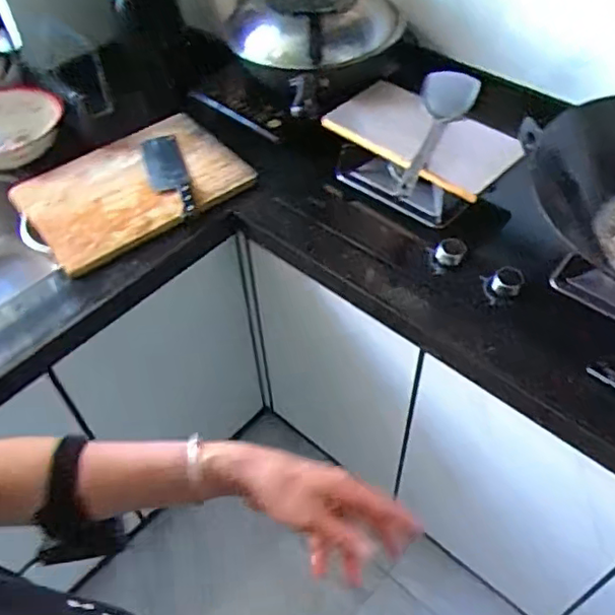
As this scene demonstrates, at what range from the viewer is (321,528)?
46.9cm

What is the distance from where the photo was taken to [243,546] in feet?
4.750

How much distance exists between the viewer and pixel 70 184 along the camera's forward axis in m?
1.147

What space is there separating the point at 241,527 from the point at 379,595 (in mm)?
352

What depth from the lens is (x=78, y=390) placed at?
1.025 m

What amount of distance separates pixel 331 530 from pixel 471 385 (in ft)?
1.857

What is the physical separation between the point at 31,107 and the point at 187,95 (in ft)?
1.009

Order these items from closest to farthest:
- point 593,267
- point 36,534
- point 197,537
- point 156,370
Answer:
point 36,534
point 593,267
point 156,370
point 197,537

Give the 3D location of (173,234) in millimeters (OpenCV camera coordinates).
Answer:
(-234, -126, 1070)

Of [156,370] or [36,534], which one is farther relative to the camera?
[156,370]

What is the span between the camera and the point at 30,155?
1.237 metres

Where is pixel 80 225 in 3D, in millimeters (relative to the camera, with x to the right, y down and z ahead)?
(-402, -145, 1090)

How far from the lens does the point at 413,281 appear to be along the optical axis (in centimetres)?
100.8

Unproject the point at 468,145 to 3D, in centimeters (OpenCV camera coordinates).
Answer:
(28.1, -28.3, 107.6)

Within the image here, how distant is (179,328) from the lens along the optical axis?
107.3 cm

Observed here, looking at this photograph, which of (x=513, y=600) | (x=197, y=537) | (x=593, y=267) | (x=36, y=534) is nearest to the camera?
(x=36, y=534)

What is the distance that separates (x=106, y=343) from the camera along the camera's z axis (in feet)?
3.429

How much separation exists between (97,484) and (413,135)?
0.843 metres

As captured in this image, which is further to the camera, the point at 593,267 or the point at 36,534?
the point at 593,267

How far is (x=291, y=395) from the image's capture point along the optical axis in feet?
3.498

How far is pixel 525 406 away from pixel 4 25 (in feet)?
3.817

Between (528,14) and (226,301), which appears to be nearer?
(226,301)

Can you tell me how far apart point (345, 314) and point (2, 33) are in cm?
85.9
